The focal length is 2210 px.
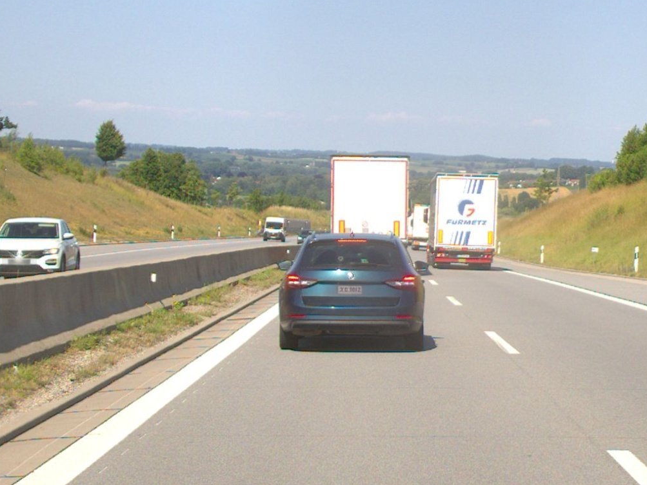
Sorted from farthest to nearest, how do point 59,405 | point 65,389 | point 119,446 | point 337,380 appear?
point 337,380 > point 65,389 > point 59,405 > point 119,446

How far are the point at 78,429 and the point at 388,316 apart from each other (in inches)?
347

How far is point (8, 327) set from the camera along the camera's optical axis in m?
21.4

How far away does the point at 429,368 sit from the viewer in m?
23.9

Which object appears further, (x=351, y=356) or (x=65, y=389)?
(x=351, y=356)

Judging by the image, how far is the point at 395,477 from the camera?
44.1ft

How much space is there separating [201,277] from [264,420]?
24.3m

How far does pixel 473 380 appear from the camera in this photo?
22086 millimetres

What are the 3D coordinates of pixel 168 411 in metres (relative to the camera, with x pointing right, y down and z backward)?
(-1.26, 1.36, -18.00)

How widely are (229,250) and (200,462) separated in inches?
1397

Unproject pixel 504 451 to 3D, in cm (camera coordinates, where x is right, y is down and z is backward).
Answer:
(123, 141, -1505)

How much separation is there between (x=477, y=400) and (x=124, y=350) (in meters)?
7.43

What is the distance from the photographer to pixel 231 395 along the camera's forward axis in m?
19.8

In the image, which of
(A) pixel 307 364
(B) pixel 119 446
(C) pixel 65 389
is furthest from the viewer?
(A) pixel 307 364

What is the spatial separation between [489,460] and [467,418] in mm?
3084

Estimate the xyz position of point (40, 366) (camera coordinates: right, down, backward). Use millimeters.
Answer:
(-2725, 1192, -21458)

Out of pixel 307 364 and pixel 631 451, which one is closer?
pixel 631 451

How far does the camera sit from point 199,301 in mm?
37989

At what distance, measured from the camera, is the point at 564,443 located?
15658mm

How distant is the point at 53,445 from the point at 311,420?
2.54m

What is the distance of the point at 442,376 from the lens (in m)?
22.6

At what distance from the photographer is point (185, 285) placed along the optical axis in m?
38.4

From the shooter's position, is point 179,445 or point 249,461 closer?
point 249,461
